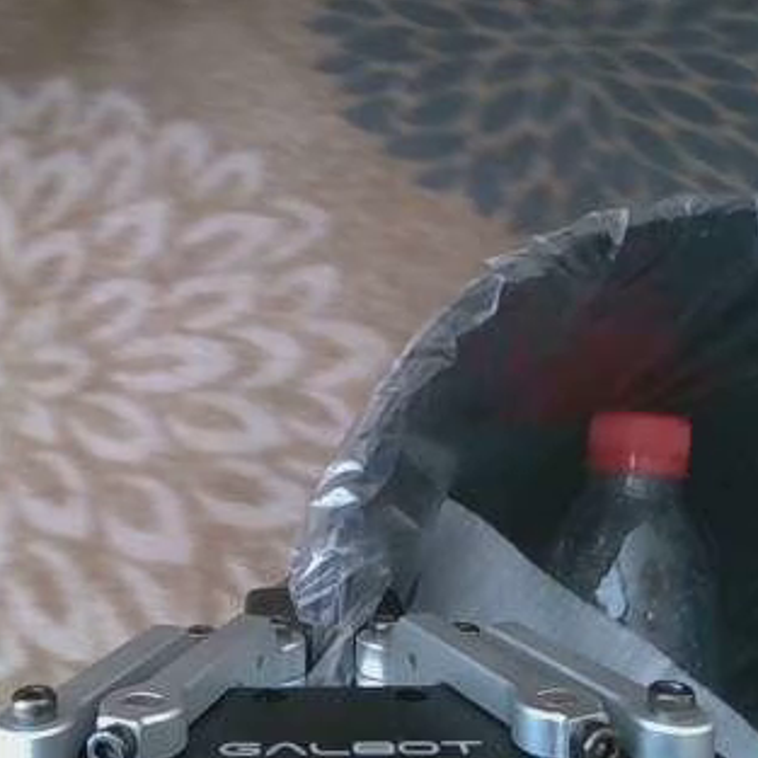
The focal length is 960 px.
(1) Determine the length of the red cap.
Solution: Estimated 2.5 centimeters.
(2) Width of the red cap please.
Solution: Best guess: 1.5 centimeters.
